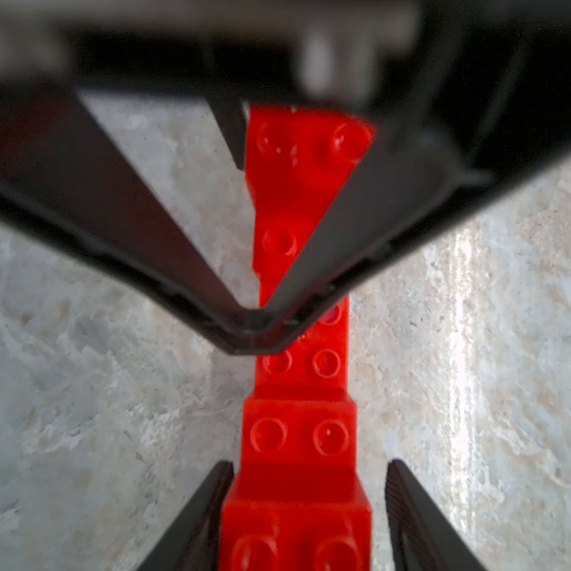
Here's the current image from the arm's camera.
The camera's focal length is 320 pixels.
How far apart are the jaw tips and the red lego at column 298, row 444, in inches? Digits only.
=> 0.9
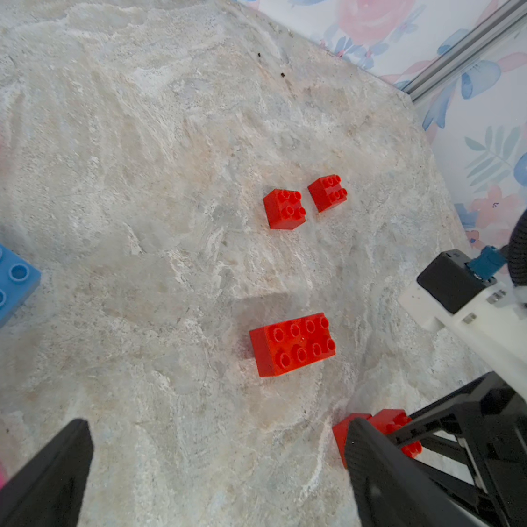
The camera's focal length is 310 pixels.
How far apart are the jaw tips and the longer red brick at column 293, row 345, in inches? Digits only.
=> 5.6
